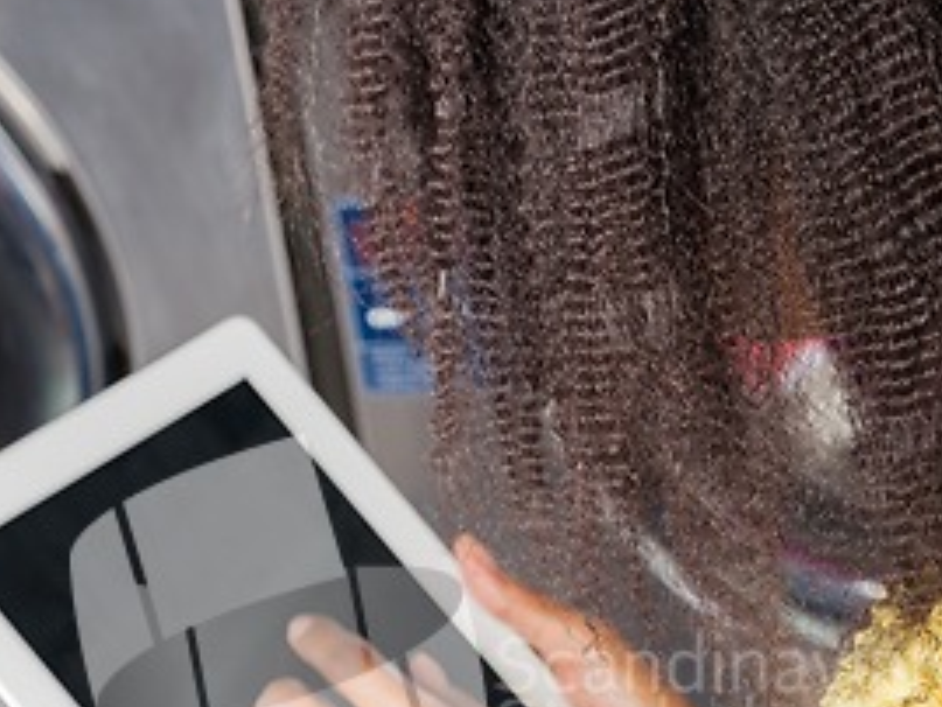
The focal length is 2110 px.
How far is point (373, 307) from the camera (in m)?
1.184
